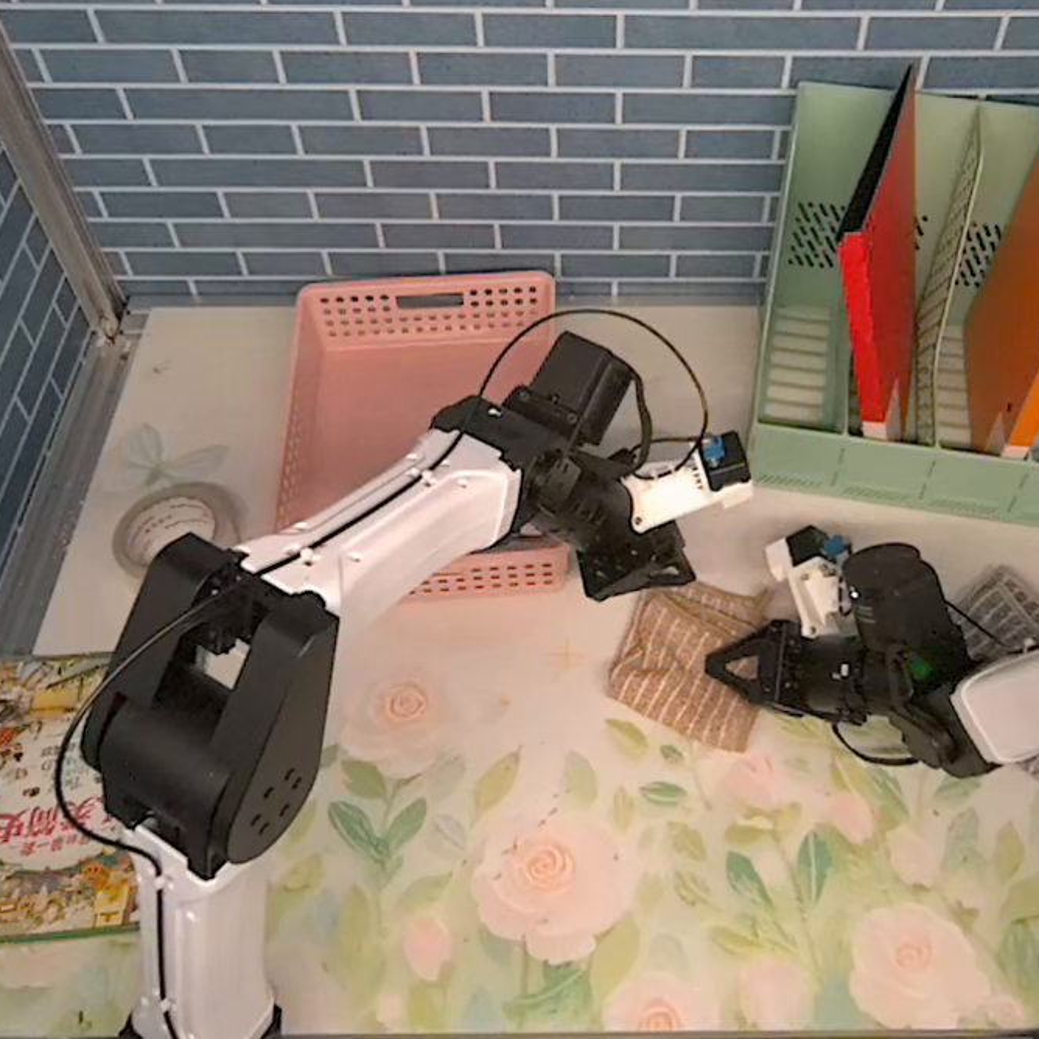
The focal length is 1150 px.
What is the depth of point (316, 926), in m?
0.831
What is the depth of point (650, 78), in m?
1.057
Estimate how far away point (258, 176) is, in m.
1.138
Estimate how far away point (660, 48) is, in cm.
102.9
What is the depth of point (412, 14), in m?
1.006
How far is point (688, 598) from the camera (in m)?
0.989
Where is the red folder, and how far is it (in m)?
(878, 235), 0.888 m
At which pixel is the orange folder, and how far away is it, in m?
(1035, 297), 0.881 m
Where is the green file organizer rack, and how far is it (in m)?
(972, 159), 1.051 m
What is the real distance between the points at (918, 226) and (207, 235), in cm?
73.2
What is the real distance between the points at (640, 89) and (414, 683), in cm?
56.8
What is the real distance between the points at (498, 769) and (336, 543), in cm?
41.4
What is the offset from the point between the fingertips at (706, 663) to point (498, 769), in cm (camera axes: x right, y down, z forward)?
-16.9, 7.3, -4.9
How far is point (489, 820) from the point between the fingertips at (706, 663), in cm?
21.6
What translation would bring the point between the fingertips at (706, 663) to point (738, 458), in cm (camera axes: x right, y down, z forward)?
0.8, -17.9, -15.7
